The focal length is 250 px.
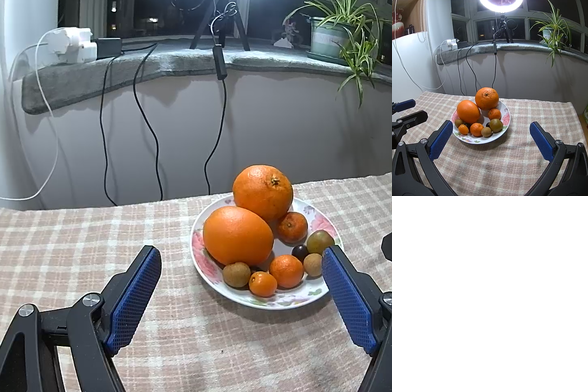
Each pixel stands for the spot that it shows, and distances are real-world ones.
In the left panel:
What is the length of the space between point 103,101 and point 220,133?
254 millimetres

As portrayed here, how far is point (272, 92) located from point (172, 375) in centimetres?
51.0

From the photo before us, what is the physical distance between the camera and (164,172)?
1.850 feet

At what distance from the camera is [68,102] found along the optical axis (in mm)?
425

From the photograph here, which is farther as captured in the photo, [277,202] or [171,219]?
[171,219]

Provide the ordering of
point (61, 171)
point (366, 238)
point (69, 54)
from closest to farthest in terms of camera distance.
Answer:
1. point (366, 238)
2. point (69, 54)
3. point (61, 171)

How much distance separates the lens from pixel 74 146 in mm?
489

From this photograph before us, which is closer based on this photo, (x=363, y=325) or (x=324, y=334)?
(x=363, y=325)

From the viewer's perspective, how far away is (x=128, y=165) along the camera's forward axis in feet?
1.769

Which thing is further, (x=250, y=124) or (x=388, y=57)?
(x=388, y=57)

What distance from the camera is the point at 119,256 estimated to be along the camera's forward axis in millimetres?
297

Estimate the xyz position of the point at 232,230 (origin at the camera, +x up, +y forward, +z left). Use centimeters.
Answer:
(-3.3, 24.1, -3.5)

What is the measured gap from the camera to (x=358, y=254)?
0.275 meters

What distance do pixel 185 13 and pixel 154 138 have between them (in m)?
0.873

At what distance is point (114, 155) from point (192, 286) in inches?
14.19

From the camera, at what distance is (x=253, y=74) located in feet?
1.462

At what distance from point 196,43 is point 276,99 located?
0.220 meters

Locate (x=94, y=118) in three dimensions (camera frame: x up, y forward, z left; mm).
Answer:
(151, 462, 211)

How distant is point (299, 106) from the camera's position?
49.7 cm

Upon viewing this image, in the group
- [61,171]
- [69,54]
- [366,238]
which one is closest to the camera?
[366,238]

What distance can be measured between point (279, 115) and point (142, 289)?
0.506 meters

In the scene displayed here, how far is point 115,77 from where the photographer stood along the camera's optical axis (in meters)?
0.412

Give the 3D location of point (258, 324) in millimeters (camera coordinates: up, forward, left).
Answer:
(-129, 220, -56)
